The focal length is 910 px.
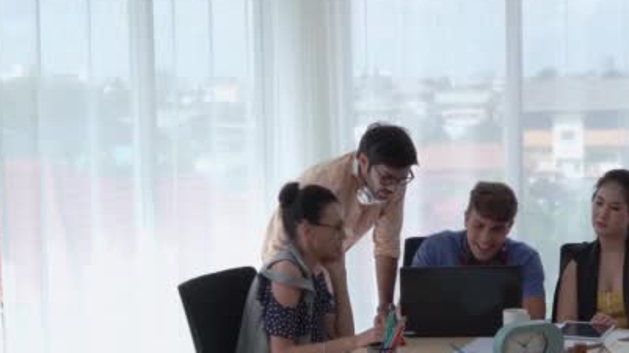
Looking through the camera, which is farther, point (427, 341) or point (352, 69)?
point (352, 69)

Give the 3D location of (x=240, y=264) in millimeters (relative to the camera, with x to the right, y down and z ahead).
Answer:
(-341, 408, 4242)

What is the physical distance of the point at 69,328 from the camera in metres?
3.45

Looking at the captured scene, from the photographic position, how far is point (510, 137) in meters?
4.04

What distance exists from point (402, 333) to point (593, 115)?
1840mm

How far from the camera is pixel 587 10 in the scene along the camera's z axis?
12.5 ft

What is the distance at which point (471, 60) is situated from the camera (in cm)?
411

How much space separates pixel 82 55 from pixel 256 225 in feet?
4.16

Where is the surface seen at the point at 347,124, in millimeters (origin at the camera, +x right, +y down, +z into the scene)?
(161, -252, 4430)

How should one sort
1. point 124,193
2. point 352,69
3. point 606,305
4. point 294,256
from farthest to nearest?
point 352,69 → point 124,193 → point 606,305 → point 294,256

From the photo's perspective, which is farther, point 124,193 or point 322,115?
point 322,115

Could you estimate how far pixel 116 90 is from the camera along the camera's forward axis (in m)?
3.60

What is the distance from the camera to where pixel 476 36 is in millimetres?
4091

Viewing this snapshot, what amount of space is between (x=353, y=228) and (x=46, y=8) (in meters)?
1.35

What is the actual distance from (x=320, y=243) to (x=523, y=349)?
62cm

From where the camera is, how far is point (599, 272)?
2989mm

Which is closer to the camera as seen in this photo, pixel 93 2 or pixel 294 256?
pixel 294 256

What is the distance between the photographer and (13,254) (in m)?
3.27

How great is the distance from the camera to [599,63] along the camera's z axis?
12.5 ft

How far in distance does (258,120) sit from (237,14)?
49 centimetres

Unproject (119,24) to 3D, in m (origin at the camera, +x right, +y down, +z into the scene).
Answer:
(-0.75, -0.59, 3.59)

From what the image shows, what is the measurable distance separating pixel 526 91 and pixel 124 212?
1799mm

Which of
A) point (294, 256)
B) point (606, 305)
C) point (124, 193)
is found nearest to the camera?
point (294, 256)
